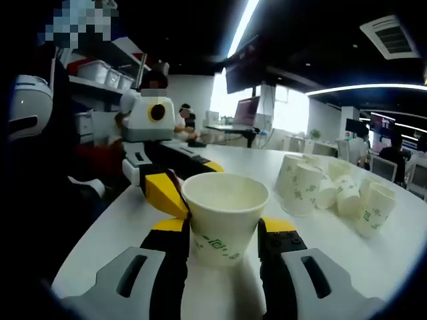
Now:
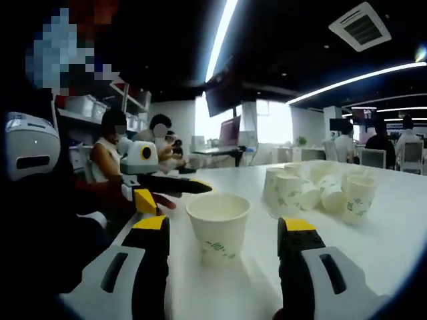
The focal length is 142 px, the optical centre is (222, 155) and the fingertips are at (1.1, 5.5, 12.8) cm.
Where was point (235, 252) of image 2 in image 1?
[239, 251]
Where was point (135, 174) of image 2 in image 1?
[141, 141]
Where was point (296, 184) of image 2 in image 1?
[316, 178]
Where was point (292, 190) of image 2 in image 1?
[312, 184]
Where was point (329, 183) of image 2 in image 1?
[348, 185]
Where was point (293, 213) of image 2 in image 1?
[307, 210]
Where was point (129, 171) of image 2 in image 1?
[132, 136]
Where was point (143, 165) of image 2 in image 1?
[152, 129]
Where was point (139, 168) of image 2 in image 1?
[146, 133]
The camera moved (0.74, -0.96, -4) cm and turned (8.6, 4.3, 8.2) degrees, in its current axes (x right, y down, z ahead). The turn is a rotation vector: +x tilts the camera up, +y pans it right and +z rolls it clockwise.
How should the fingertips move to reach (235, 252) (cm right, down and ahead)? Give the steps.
Match in image 1: (239, 251)
Lens distortion: noticeable, but triangulation still works here
Without the rotation = (239, 251) rotated by (-8.6, -4.3, -8.2) degrees = (246, 281)
Parallax in y = 281 - 252 = 29 px
Pixels from centre = 281 - 155 = 126 px
Depth = (focal length · move down - pixels from centre · move ahead) / parallax = (142 · (-0.96) - 126 · (-4)) / 29 = (-136.32 - (-504)) / 29 = 367.68 / 29 = 12.7 cm
Right of the camera ≈ 1.5 cm
Down from the camera ≈ 10.6 cm
Offset = (right, down, depth) - fingertips = (1.5, 10.6, 12.7) - (1.1, 5.5, 12.8) = (0.4, 5.1, -0.1) cm
If I closed now, would that point be between the fingertips? no
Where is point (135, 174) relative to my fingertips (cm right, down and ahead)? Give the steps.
Match in image 1: (141, 141)
Lens distortion: too large to triangulate
Depth ≈ 23.2 cm
Right of the camera ≈ -16.5 cm
Down from the camera ≈ 3.7 cm
Offset = (right, down, depth) - fingertips = (-16.5, 3.7, 23.2) - (1.1, 5.5, 12.8) = (-17.6, -1.8, 10.4) cm
If I closed now, would that point be between the fingertips? no
